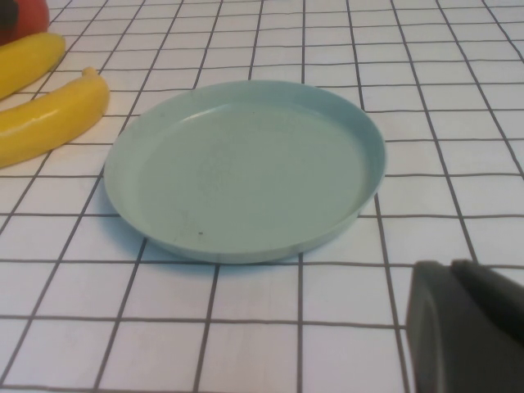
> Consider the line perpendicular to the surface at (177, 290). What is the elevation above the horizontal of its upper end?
90 degrees
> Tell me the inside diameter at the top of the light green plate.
192 mm
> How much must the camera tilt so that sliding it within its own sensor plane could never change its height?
49 degrees
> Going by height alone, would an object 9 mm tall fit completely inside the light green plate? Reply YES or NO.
YES
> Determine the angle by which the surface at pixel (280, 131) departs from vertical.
90 degrees
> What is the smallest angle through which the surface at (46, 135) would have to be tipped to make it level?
86 degrees
